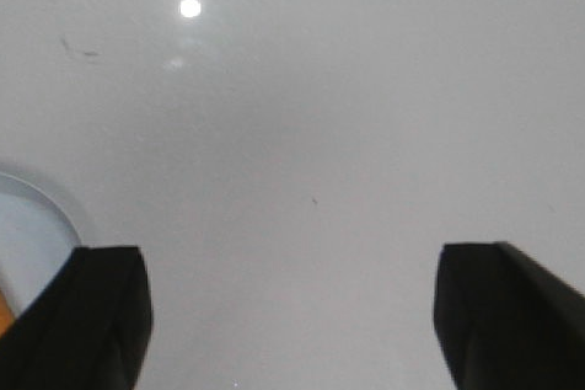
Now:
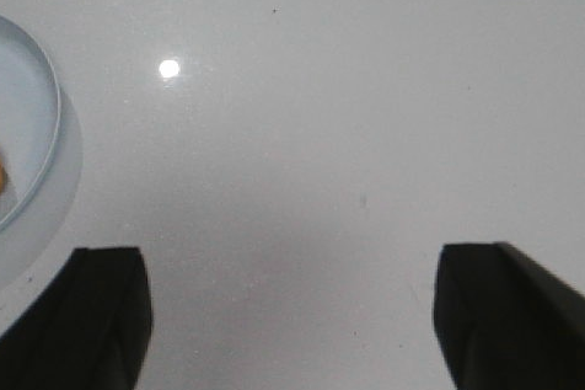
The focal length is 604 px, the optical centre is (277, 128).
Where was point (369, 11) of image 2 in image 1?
[416, 221]
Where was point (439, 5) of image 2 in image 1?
[488, 224]
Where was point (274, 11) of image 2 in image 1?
[319, 208]
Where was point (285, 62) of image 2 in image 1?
[324, 270]
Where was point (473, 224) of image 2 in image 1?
out of view
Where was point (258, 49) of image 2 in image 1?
[298, 252]
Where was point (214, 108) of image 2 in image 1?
[248, 316]
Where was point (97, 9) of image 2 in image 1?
[140, 181]
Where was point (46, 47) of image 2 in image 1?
[85, 220]
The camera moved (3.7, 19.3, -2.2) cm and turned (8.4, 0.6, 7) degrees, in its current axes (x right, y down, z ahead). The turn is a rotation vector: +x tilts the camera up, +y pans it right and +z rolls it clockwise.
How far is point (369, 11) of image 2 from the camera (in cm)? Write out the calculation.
Same point in image 1: (416, 221)
Lens distortion: small
With the camera's turn undone = (416, 221) rotated by (-8.4, -0.6, -7) degrees = (430, 296)
Parallax in y = 296 − 11 = 285 px
Pixels from centre = 296 − 128 = 168 px
Depth = (focal length × move down − pixels from centre × move ahead) / parallax = (604 × 19.3 − 168 × (-2.2)) / 285 = (11657.2 − (-369.6)) / 285 = 12026.8 / 285 = 42.2 cm
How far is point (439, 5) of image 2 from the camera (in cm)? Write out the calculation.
Same point in image 1: (488, 224)
Lens distortion: small
With the camera's turn undone = (488, 224) rotated by (-8.4, -0.6, -7) degrees = (503, 290)
Parallax in y = 290 − 5 = 285 px
Pixels from centre = 290 − 128 = 162 px
Depth = (focal length × move down − pixels from centre × move ahead) / parallax = (604 × 19.3 − 162 × (-2.2)) / 285 = (11657.2 − (-356.4)) / 285 = 12013.6 / 285 = 42.2 cm
